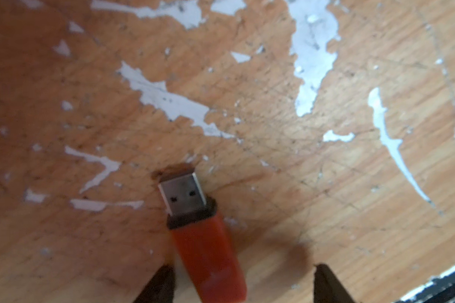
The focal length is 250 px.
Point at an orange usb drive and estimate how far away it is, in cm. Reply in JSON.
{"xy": [195, 223], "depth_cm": 8.4}
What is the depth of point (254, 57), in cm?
7.4
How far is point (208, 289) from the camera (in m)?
0.093
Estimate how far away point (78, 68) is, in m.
0.070
